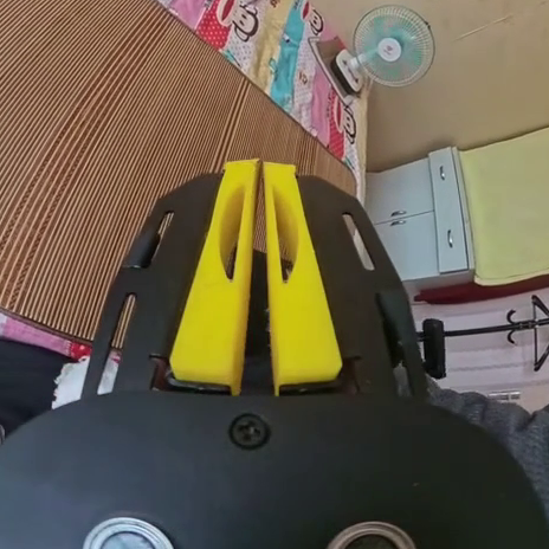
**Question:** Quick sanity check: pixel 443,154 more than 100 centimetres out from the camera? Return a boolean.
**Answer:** True

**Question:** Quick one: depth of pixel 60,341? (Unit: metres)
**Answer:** About 0.502 metres

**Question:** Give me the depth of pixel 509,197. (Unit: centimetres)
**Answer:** About 179.6 centimetres

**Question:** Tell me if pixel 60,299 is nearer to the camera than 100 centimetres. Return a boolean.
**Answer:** True

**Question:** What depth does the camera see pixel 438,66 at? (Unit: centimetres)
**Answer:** About 144.5 centimetres

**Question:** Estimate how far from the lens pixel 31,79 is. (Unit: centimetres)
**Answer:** About 43.5 centimetres

